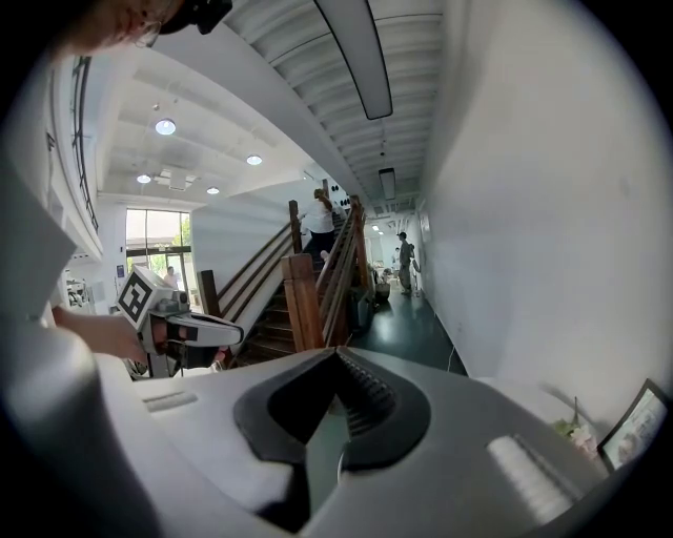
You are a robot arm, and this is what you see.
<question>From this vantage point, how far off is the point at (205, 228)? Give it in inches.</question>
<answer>about 66.4 in</answer>
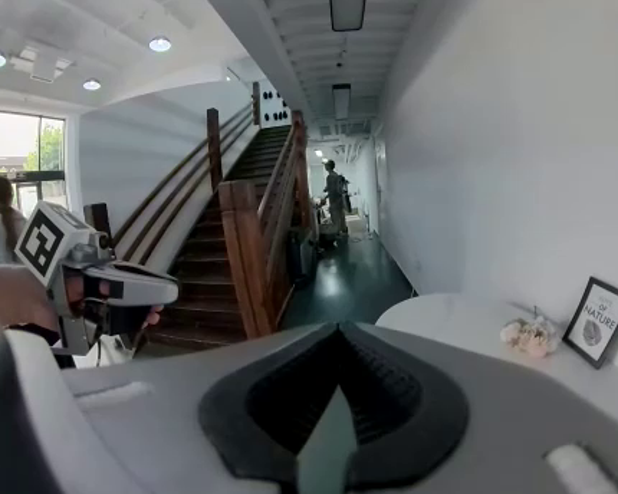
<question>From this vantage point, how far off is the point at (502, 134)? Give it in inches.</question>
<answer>about 24.2 in</answer>
